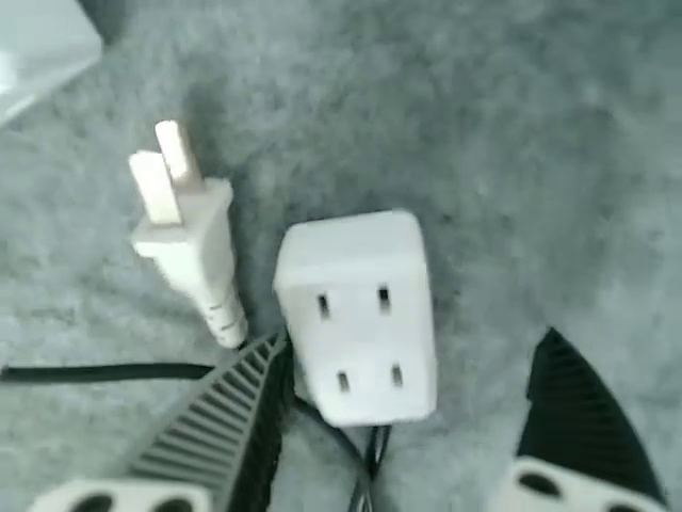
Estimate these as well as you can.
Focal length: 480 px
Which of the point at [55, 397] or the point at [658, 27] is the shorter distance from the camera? The point at [658, 27]
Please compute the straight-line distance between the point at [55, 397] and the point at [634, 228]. About 15.0 cm
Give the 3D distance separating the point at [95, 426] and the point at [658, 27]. About 16.1 cm
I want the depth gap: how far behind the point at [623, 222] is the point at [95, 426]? About 5.7 cm
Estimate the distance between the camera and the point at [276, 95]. About 8.7 cm
